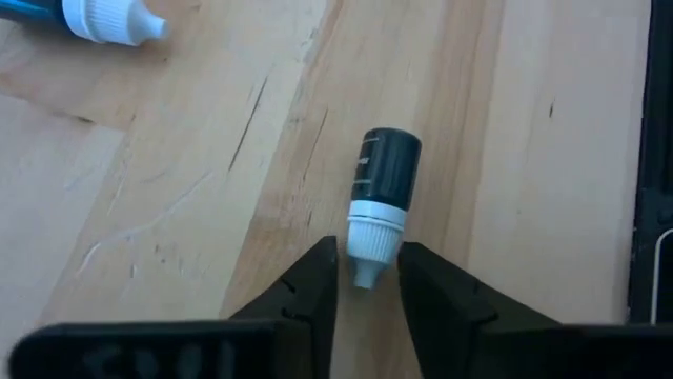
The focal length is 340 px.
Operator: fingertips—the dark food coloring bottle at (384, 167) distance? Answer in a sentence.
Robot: The separation between the fingertips and the dark food coloring bottle at (384, 167) measures 2.8 cm.
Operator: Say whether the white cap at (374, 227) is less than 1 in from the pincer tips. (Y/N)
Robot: Y.
